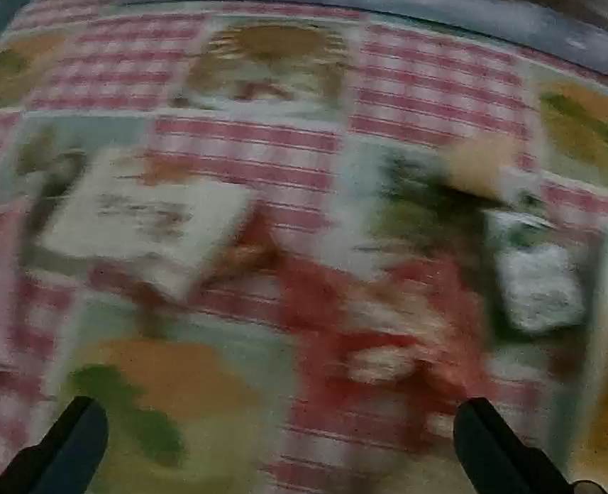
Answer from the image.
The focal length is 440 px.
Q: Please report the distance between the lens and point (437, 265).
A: 20.0 cm.
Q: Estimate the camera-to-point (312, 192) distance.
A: 23.5 cm.
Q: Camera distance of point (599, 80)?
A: 28.7 cm.
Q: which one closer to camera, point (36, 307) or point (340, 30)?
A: Point (36, 307).
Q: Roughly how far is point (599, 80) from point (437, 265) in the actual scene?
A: 25.6 cm.
